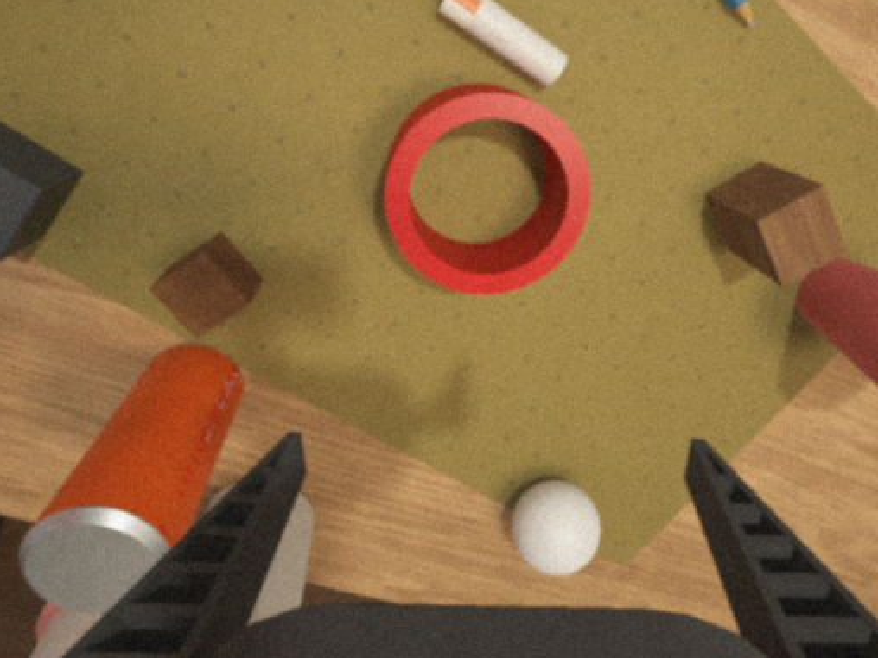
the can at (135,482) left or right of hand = left
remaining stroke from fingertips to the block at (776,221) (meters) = 0.19
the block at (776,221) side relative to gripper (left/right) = right
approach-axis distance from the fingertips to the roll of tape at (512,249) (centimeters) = 20
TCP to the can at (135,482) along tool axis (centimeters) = 8
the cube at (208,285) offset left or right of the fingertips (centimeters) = left 14
